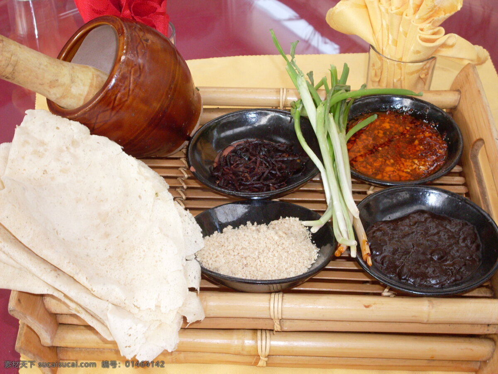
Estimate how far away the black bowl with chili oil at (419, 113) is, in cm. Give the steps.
Endpoints: (349, 122), (455, 122)
True size ≈ 11.0 cm
Apparent size = 455 - 349 = 106 px
Focal length ≈ 590 px
Distance from the camera = focal length × true size / apparent size = 590 × 11.0 / 106 = 61.2 cm
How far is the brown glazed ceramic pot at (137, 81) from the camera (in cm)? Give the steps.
Endpoints: (59, 52), (197, 126)
True size ≈ 14.2 cm
Apparent size = √((197 - 59)² + (126 - 52)²) = 157 px
Distance from the camera = focal length × true size / apparent size = 590 × 14.2 / 157 = 53.4 cm
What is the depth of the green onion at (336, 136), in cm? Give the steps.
Endpoints: (271, 31), (370, 265)
True size ≈ 24.3 cm
Apparent size = √((370 - 271)² + (265 - 31)²) = 254 px
Distance from the camera = focal length × true size / apparent size = 590 × 24.3 / 254 = 56.4 cm
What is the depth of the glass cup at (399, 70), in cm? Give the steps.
Endpoints: (368, 66), (432, 77)
True size ≈ 7.4 cm
Apparent size = √((432 - 368)² + (77 - 66)²) = 65 px
Distance from the camera = focal length × true size / apparent size = 590 × 7.4 / 65 = 67.2 cm
